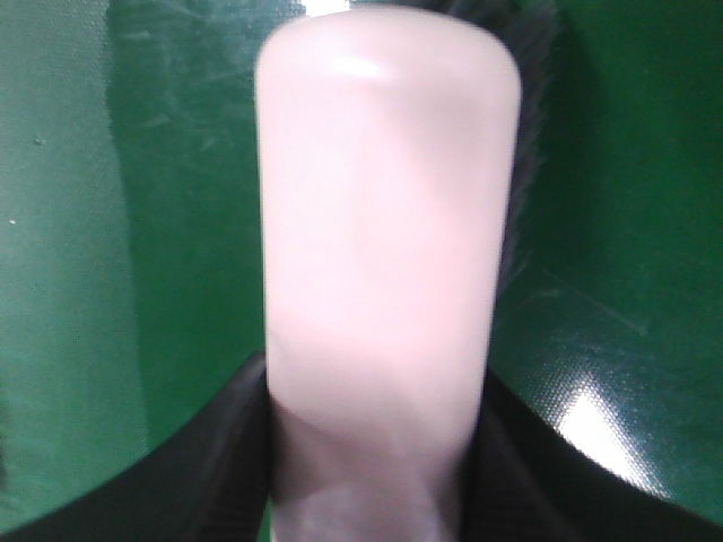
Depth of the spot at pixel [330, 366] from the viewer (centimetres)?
~9.4cm
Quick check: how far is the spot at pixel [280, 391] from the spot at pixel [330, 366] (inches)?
~0.5in
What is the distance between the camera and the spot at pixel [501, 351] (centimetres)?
~14.7cm
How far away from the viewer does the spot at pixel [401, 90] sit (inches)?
~3.1in
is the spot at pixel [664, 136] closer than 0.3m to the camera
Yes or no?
Yes
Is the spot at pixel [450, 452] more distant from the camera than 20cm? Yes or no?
No
